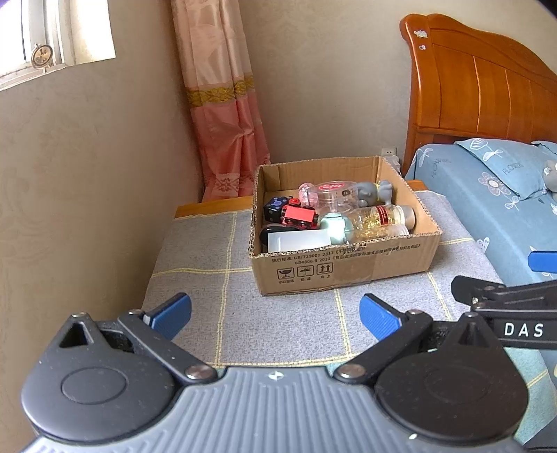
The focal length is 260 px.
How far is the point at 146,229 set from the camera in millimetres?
504

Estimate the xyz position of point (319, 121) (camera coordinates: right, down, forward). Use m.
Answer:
(0.197, -0.513, 1.098)

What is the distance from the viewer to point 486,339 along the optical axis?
0.063 metres

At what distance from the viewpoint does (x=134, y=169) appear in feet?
1.537

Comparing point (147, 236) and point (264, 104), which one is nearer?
point (147, 236)

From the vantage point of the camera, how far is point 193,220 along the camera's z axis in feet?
1.596

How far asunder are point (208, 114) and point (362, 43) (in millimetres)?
743

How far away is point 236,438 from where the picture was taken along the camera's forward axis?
3.6 centimetres

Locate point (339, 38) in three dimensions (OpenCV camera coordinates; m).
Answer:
(0.268, -0.825, 0.845)

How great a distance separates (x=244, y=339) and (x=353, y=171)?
0.376 m

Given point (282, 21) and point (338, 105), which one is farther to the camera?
point (338, 105)

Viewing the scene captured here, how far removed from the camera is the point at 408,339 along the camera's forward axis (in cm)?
7.3

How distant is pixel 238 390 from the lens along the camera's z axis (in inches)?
1.97

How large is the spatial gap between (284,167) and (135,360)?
0.460 m

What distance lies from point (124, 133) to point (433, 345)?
554 millimetres

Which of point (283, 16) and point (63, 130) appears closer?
point (63, 130)

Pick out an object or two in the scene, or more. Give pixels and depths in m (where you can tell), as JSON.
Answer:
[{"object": "black die", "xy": [275, 205], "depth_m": 0.424}, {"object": "pink curtain", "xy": [223, 104], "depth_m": 0.724}, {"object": "white box", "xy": [299, 240], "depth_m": 0.336}, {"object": "grey checked cloth", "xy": [279, 328], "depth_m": 0.305}, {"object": "cardboard box", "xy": [348, 268], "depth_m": 0.313}, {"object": "clear pink-lidded container", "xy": [330, 191]}]

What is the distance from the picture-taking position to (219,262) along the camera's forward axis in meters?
0.398
